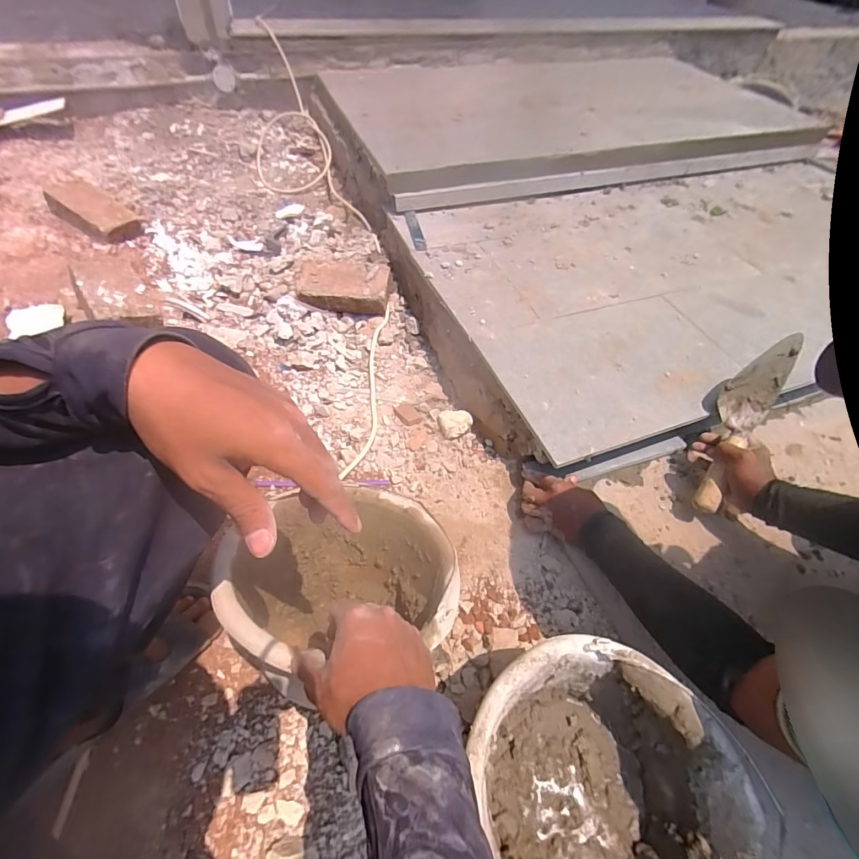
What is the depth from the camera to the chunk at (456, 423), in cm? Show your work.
Opposite edges: (436, 420), (473, 420)
Physical span across the view ≈ 7.3 cm
Span in the image = 473 - 436 = 37 px
Focal length ≈ 430 px
Depth = focal length · physical span / span in the image = 430 · 7.3 / 37 = 84.8 cm
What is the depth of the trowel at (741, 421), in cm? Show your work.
Opposite edges: (792, 334), (698, 512)
Physical span across the view ≈ 32.2 cm
Span in the image = √((792 - 698)² + (512 - 334)²) = 201 px
Depth = focal length · physical span / span in the image = 430 · 32.2 / 201 = 68.9 cm
